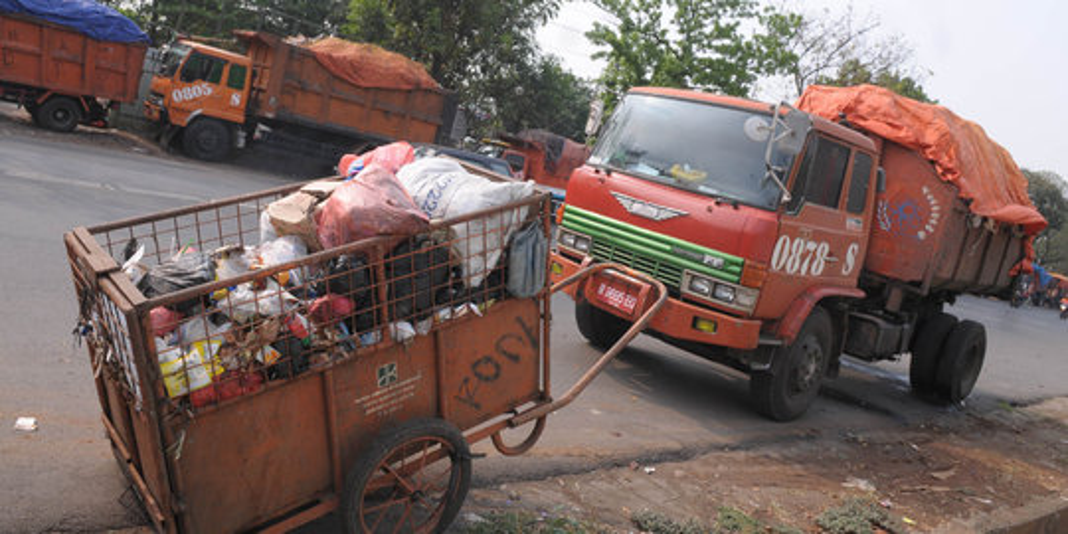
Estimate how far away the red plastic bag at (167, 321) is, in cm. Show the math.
Opposite edges: (148, 319), (182, 319)
Actual size ≈ 11.7 cm
Apparent size = 182 - 148 = 34 px
Focal length ≈ 730 px
Distance from the camera = focal length × actual size / apparent size = 730 × 11.7 / 34 = 251.2 cm
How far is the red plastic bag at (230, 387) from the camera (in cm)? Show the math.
Opposite edges: (188, 398), (262, 376)
Actual size ≈ 26.6 cm
Apparent size = √((262 - 188)² + (398 - 376)²) = 77 px
Distance from the camera = focal length × actual size / apparent size = 730 × 26.6 / 77 = 252.2 cm
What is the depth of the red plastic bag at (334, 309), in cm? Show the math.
Opposite edges: (307, 313), (354, 303)
Actual size ≈ 18.0 cm
Apparent size = √((354 - 307)² + (313 - 303)²) = 48 px
Distance from the camera = focal length × actual size / apparent size = 730 × 18.0 / 48 = 273.8 cm
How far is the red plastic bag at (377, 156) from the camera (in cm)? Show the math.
Opposite edges: (338, 172), (415, 152)
Actual size ≈ 40.5 cm
Apparent size = √((415 - 338)² + (172 - 152)²) = 80 px
Distance from the camera = focal length × actual size / apparent size = 730 × 40.5 / 80 = 369.6 cm
